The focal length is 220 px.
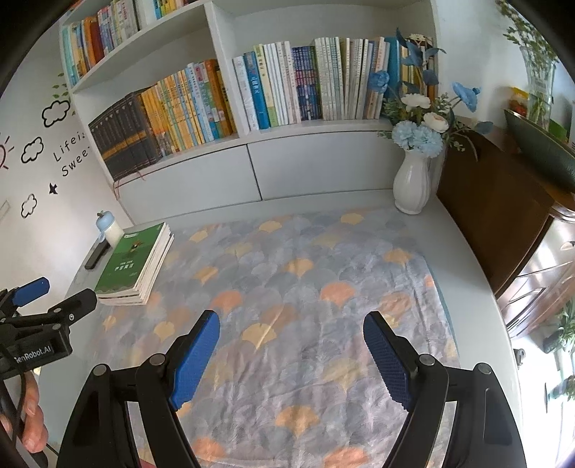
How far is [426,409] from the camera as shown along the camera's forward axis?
0.046m

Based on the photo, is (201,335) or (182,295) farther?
(182,295)

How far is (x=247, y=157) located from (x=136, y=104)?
36.5 centimetres

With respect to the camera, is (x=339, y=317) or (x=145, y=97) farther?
(x=145, y=97)

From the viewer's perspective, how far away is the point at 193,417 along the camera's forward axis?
0.812 feet

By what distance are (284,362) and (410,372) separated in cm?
27.0

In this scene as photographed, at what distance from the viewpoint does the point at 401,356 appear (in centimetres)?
7.1

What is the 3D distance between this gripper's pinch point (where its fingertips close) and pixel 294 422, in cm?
21.7

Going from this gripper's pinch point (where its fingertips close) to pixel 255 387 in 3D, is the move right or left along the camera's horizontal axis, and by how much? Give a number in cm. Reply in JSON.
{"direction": "left", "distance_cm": 5.2}

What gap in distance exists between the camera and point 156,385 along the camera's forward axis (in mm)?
57

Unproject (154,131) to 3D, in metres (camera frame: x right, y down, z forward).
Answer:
(-0.388, -0.352, 0.476)

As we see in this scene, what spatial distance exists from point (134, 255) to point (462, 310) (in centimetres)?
71.4

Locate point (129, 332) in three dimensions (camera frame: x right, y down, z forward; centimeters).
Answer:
(-34.2, 16.5, 36.2)

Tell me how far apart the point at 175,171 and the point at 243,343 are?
1.610 feet

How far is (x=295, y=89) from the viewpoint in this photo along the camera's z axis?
1.385 feet

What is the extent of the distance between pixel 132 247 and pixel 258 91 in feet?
1.656

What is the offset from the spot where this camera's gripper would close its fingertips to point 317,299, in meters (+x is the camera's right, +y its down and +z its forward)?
(0.043, 0.038, 0.233)

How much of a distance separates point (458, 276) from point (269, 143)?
0.511 metres

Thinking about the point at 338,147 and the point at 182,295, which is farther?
the point at 338,147

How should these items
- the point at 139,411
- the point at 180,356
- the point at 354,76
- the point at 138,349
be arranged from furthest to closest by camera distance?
the point at 354,76 > the point at 138,349 > the point at 139,411 > the point at 180,356

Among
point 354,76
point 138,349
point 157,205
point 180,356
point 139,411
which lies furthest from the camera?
point 157,205

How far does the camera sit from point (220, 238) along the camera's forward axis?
0.520 m

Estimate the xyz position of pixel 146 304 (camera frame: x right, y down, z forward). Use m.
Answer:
(-0.319, 0.110, 0.408)

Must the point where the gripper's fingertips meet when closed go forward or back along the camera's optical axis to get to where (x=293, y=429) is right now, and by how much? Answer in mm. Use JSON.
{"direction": "forward", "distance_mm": 100}

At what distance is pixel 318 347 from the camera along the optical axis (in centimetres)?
30.7

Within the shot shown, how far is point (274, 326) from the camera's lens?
1.124 ft

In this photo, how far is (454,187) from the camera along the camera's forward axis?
1.412 ft
